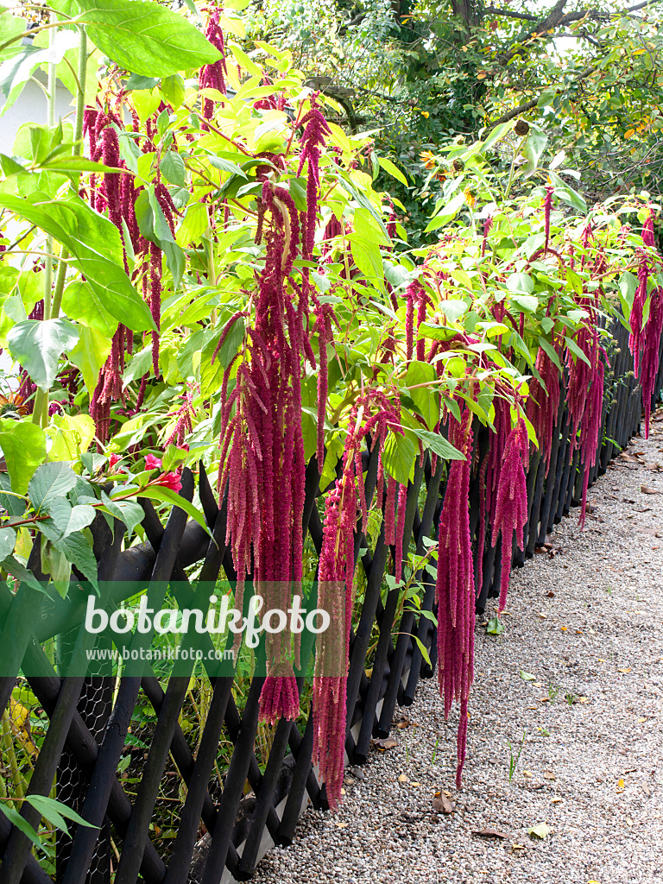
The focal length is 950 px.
Relative to the camera, the hanging catkin-like bloom located at column 268, row 443 sits at a depth of 0.99 m.
The Euclidean distance from the drooping red flower tassel located at column 457, row 586 to the hanging catkin-like bloom located at column 268, row 443 measures 0.51 m.
The distance from the camera to the point at column 118, row 43 is 0.75 m.
